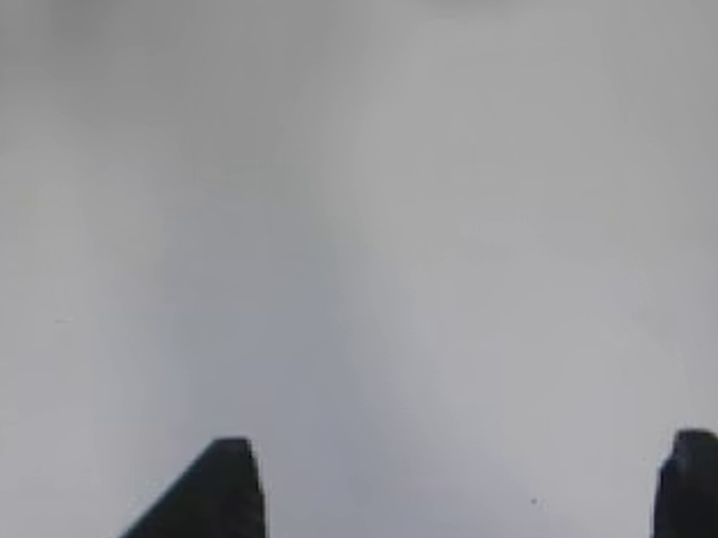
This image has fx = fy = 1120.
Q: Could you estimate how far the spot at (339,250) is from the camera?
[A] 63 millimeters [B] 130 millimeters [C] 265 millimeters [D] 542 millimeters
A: C
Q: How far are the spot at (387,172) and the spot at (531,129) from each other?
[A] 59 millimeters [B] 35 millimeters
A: B
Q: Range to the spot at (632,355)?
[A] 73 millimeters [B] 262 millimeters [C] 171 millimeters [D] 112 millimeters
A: B
